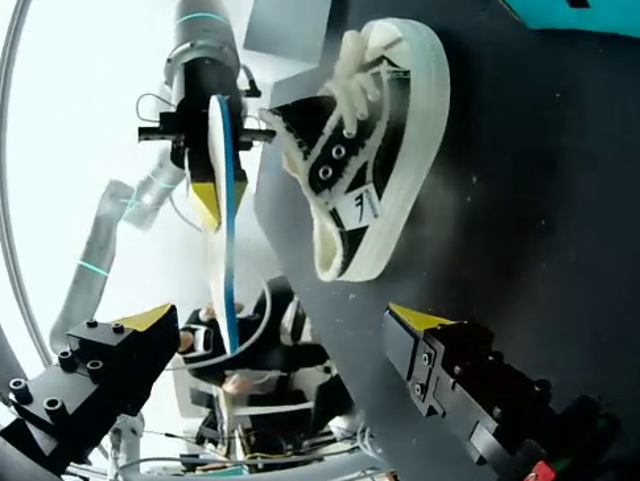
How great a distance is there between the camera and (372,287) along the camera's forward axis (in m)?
0.28

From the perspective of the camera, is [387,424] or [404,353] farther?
[387,424]

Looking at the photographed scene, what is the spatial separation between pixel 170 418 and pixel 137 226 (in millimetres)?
2754

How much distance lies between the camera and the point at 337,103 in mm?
190

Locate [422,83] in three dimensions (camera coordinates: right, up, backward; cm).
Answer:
(8.3, 11.5, -17.9)

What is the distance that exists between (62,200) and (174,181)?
145.1cm

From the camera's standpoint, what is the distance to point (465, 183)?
0.18m

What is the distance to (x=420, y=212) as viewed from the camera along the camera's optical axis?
0.23m

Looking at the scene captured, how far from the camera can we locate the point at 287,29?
14.75 inches

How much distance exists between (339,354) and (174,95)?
354 millimetres

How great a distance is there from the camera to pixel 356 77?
18.7 cm

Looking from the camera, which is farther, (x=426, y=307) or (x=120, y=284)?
(x=120, y=284)

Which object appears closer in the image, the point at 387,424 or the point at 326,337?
the point at 387,424

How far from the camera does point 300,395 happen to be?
2155 millimetres

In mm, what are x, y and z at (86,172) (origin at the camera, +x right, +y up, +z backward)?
(-1384, 376, -1194)

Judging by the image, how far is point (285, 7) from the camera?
1.157 ft

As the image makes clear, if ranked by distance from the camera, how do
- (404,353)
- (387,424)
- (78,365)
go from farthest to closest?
(387,424) → (404,353) → (78,365)

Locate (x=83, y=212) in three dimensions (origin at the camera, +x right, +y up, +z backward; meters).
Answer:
(-1.464, 0.139, -1.274)

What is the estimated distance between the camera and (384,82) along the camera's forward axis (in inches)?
7.22

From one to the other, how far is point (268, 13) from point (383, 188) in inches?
15.03

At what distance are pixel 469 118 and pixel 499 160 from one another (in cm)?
4.4

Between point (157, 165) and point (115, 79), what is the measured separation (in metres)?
1.22

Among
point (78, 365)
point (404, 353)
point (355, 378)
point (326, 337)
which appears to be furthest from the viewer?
point (326, 337)
